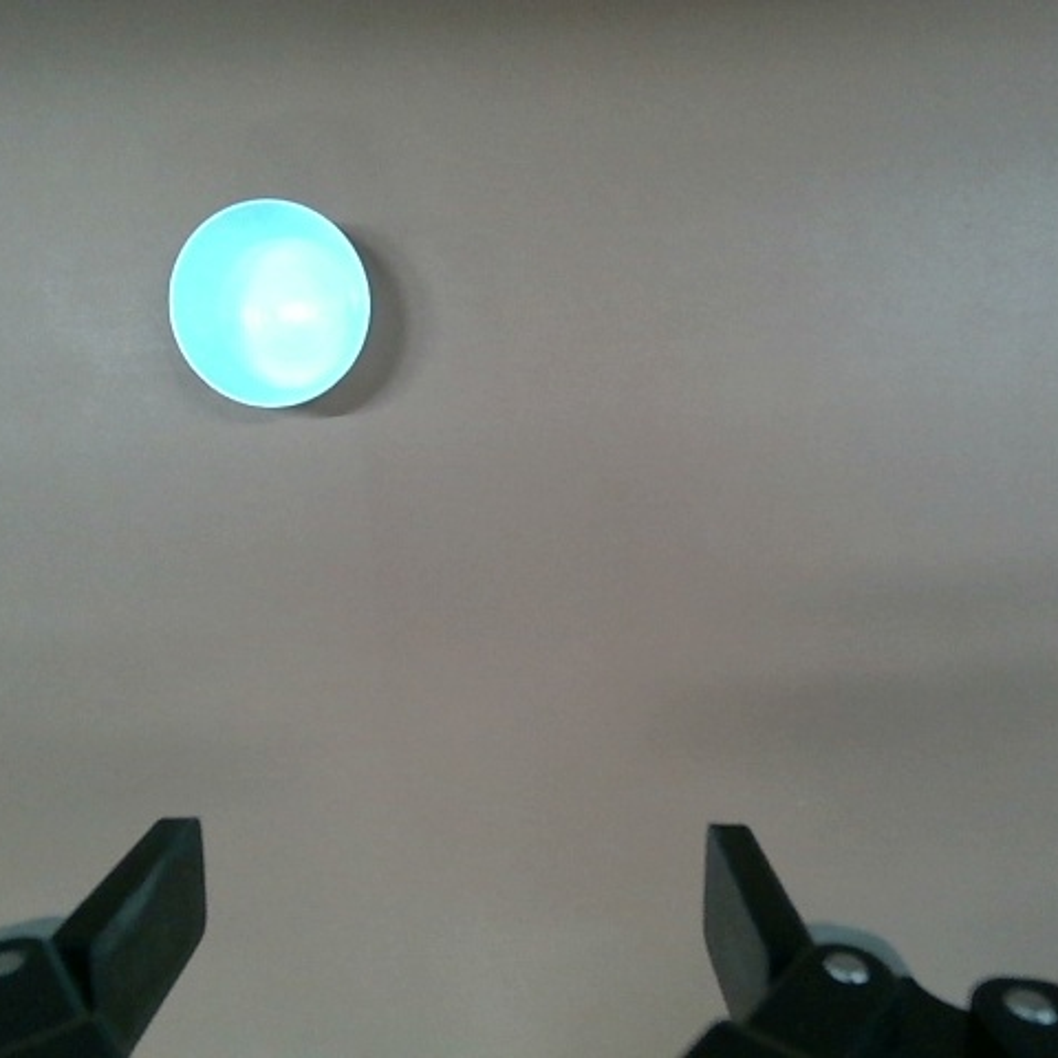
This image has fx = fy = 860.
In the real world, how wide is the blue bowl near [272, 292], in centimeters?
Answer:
11.6 centimeters
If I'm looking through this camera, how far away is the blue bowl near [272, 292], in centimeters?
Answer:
53.5 centimeters
